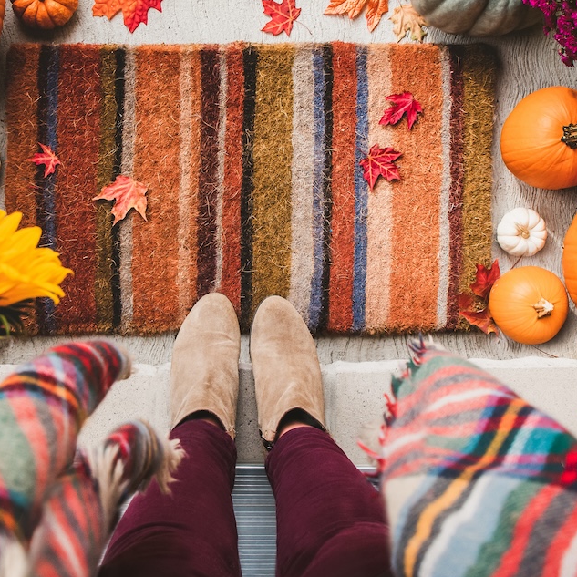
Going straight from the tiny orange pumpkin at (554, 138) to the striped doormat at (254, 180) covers forty-three centimetres.
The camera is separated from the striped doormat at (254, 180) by one hundred twelve centimetres.
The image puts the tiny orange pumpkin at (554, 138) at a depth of one hundred centimetres.
